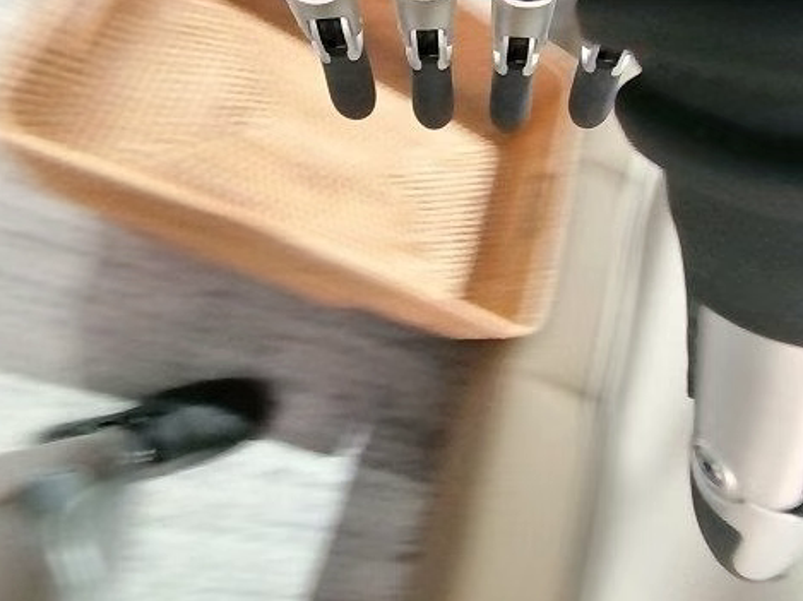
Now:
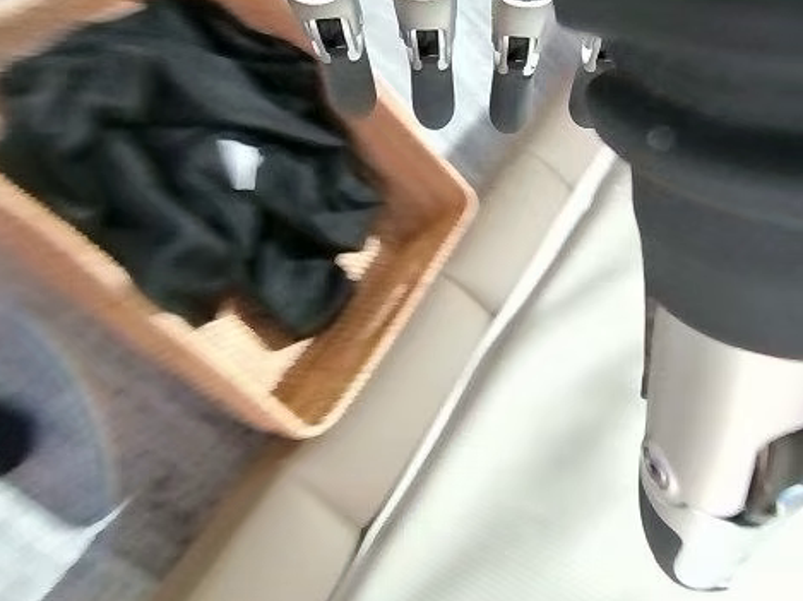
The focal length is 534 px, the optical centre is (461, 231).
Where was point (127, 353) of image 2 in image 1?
[313, 306]
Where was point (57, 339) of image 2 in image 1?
[255, 313]
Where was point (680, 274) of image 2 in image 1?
on the gripper
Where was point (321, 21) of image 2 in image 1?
on the gripper
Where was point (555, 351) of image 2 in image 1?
hidden
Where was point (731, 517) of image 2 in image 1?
on the gripper
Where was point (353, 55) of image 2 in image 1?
on the gripper
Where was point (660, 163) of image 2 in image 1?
on the gripper
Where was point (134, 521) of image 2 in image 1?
[376, 438]
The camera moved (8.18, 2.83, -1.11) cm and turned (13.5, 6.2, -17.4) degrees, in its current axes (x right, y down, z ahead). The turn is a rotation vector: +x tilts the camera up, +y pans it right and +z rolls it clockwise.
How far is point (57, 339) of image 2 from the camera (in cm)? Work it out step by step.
Same point in image 1: (255, 313)
Lens distortion: small
Corrected for the turn = (255, 313) rotated by (-13.5, -6.2, 17.4) degrees = (135, 371)
Disparity in x = 135 - 57 = 78 px
Pixels from centre = 135 - 461 = -326 px
Depth = (focal length * move right - pixels from centre * move ahead) / disparity = (534 * 8.18 - (-326) * (-1.11)) / 78 = (4368.12 - 361.86) / 78 = 4006.26 / 78 = 51.4 cm
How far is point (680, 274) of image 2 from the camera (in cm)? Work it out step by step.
Same point in image 1: it moves with the camera, so can't triangulate
Depth by eye ≈ 7.2 cm
